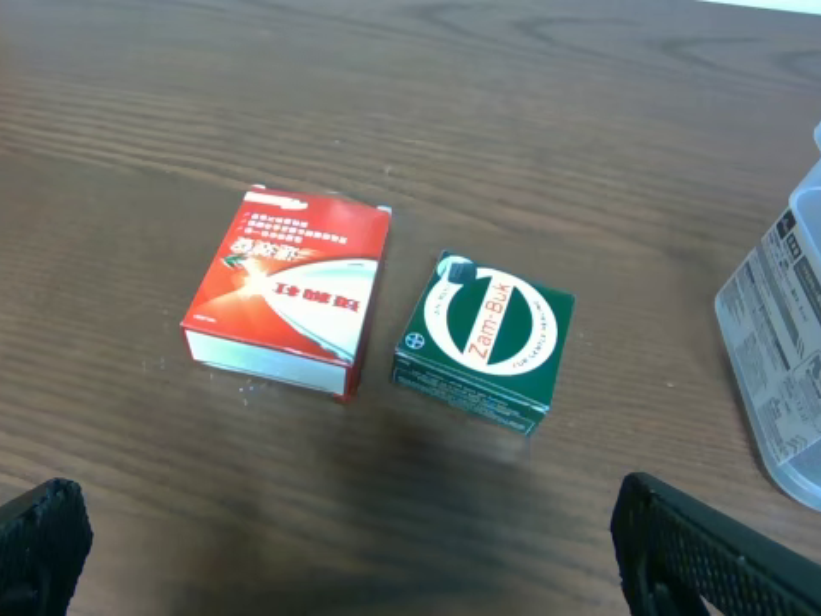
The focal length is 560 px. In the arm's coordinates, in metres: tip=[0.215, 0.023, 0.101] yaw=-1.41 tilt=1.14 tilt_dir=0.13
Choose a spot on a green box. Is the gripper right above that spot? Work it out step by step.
Green box: pixel (484, 339)
Where the gripper would land: below the picture
Offset right in the picture ~ 0.066 m
Offset up in the picture ~ 0.099 m
Picture right, in the arm's axes = (cos(yaw), sin(yaw)) = (cos(-1.41), sin(-1.41)) = (0.160, -0.987)
Picture up, in the arm's axes = (-sin(yaw), cos(yaw)) = (0.987, 0.160)
Move = offset right * picture right + offset up * picture up = 0.066 * (0.160, -0.987) + 0.099 * (0.987, 0.160) = (0.108, -0.049) m
Goal = tip + move = (0.215, 0.023) + (0.108, -0.049) = (0.323, -0.026) m
Distance to move = sqrt(0.108**2 + (-0.049)**2) = 0.119 m
Lined up (within 0.02 m)? 0.119 >= 0.02, so no
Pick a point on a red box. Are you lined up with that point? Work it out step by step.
Red box: pixel (288, 291)
Where the gripper would land: below the picture
Offset right in the picture ~ -0.015 m
Offset up in the picture ~ 0.118 m
Picture right, in the arm's axes = (cos(yaw), sin(yaw)) = (cos(-1.41), sin(-1.41)) = (0.160, -0.987)
Picture up, in the arm's axes = (-sin(yaw), cos(yaw)) = (0.987, 0.160)
Move = offset right * picture right + offset up * picture up = -0.015 * (0.160, -0.987) + 0.118 * (0.987, 0.160) = (0.114, 0.034) m
Goal = tip + move = (0.215, 0.023) + (0.114, 0.034) = (0.329, 0.057) m
Distance to move = sqrt(0.114**2 + 0.034**2) = 0.119 m
Lined up (within 0.02 m)? 0.119 >= 0.02, so no
